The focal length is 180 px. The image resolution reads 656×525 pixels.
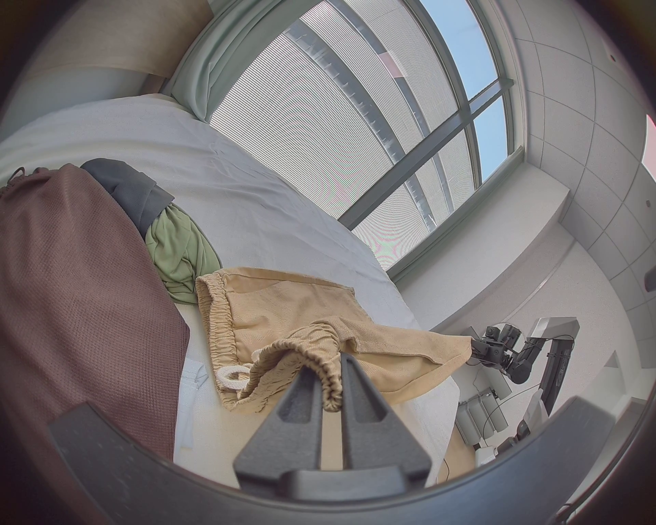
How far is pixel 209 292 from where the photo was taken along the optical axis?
17.6 cm

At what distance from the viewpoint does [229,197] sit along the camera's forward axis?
39.1 cm

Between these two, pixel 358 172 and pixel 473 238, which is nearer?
pixel 358 172

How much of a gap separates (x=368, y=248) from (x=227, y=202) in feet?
4.710

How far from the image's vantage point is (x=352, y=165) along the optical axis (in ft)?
4.153

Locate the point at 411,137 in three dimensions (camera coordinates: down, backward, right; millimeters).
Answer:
(-1058, -1214, 705)

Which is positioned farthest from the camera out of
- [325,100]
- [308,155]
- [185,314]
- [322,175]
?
[322,175]

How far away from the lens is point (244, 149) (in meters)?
0.906

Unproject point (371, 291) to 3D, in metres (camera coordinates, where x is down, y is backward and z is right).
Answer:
(0.127, -0.776, 0.197)

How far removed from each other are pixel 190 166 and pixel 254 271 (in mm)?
336

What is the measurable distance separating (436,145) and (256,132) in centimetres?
139.6

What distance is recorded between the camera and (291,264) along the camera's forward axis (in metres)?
0.427

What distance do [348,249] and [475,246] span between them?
1744mm

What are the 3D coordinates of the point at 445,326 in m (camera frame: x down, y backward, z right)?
(0.845, -1.996, 1.546)

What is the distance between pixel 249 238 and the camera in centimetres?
35.9

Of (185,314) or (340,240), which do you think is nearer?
(185,314)

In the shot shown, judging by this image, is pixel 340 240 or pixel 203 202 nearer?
pixel 203 202

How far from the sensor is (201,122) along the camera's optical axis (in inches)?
23.13

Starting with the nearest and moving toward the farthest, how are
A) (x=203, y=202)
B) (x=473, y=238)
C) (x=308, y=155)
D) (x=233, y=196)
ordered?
(x=203, y=202) → (x=233, y=196) → (x=308, y=155) → (x=473, y=238)

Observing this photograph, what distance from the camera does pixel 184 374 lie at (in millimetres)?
121

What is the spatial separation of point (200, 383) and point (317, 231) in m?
0.700

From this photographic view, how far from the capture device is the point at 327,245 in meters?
0.731

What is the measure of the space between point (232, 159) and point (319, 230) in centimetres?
49.1
